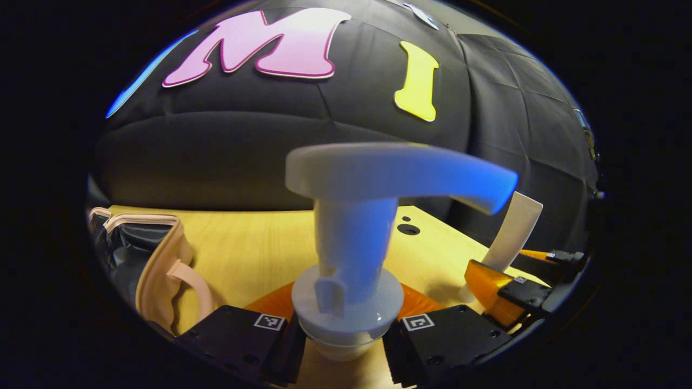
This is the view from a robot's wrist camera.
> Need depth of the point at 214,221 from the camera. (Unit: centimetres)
28.2cm.
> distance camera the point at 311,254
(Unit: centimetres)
25.4cm.
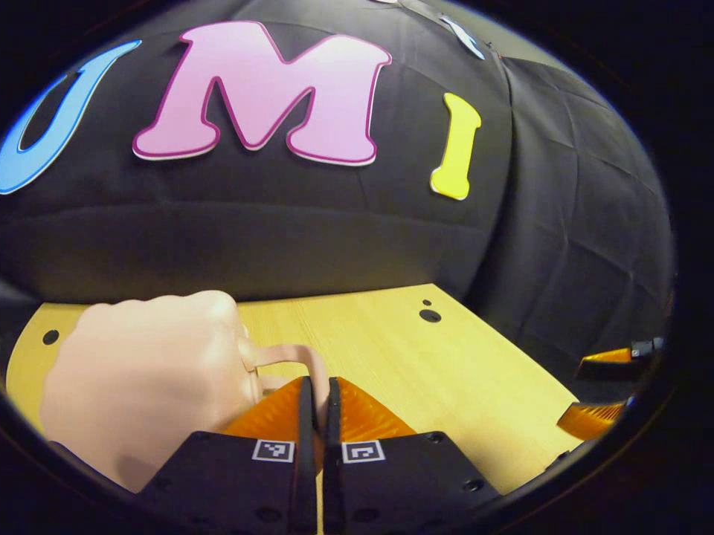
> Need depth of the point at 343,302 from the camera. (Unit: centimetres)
56.6cm.
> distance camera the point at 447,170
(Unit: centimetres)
49.9cm.
